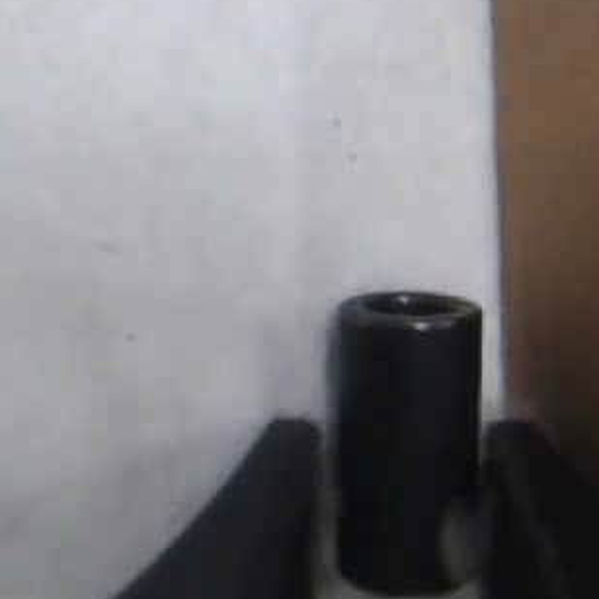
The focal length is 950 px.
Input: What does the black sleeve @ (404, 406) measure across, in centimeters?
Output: approximately 1.7 centimeters
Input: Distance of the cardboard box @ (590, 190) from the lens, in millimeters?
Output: approximately 105 millimeters
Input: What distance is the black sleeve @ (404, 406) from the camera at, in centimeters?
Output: approximately 10.5 centimeters
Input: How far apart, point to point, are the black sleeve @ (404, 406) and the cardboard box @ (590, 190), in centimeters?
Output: approximately 3.1 centimeters
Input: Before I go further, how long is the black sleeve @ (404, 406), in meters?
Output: approximately 0.035 meters
